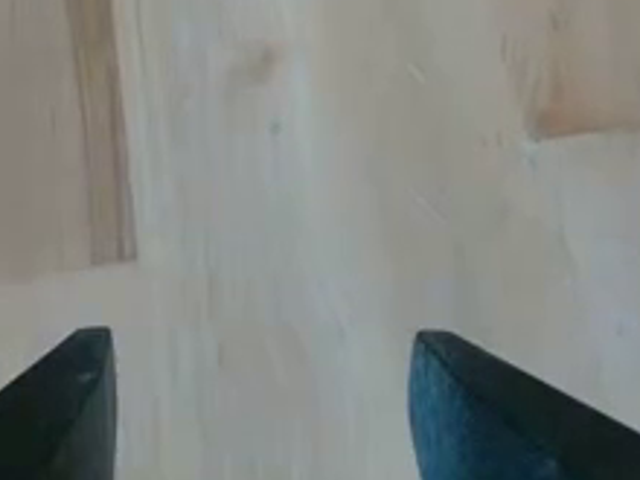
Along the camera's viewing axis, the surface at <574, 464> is 3 inches out.
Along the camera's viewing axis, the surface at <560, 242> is 8 inches out.
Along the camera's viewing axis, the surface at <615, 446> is 3 inches out.
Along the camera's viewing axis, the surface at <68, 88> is 9 inches out.
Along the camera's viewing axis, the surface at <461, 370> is 4 inches out.
